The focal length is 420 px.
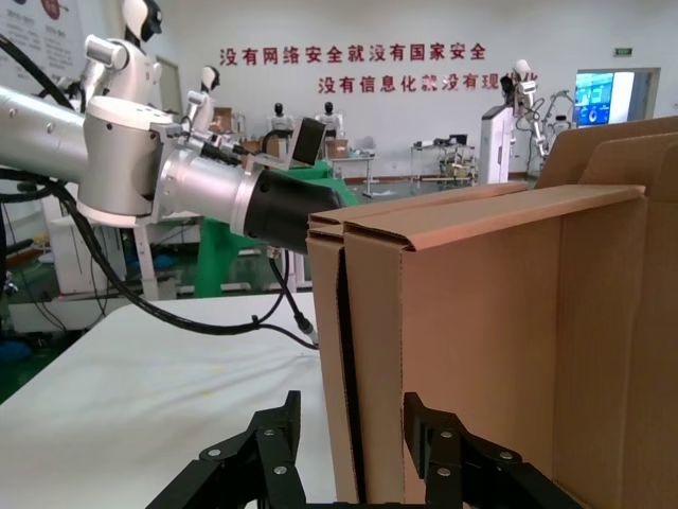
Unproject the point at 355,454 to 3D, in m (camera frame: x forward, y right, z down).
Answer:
(0.213, 0.007, 0.102)

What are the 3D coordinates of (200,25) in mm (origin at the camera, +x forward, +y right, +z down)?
(4783, -1634, -2684)

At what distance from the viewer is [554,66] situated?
4.874 meters

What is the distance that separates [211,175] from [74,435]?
1.000 ft

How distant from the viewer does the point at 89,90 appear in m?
1.575

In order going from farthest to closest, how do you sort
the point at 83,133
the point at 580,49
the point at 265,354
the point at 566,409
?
the point at 580,49 → the point at 265,354 → the point at 83,133 → the point at 566,409

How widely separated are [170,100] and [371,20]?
2.525 metres

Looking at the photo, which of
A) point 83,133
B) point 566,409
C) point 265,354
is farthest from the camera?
point 265,354

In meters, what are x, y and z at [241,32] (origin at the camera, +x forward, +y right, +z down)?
(4.807, -1.170, -2.619)

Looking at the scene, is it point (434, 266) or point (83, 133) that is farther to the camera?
point (83, 133)

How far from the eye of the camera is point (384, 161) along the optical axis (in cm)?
520.9

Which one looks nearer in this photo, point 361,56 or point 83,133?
point 83,133

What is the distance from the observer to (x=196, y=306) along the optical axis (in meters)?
0.713

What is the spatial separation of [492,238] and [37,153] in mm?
408

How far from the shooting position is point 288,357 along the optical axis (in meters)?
0.561

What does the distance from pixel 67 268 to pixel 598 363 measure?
7.386ft

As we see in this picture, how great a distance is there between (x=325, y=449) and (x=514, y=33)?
5.581 metres

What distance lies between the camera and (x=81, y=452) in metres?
0.402

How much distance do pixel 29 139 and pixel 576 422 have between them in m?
0.519

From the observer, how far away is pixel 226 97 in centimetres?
502.2

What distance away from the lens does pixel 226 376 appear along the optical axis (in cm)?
52.1

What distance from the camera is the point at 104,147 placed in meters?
0.379

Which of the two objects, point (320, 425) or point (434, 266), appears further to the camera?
point (320, 425)
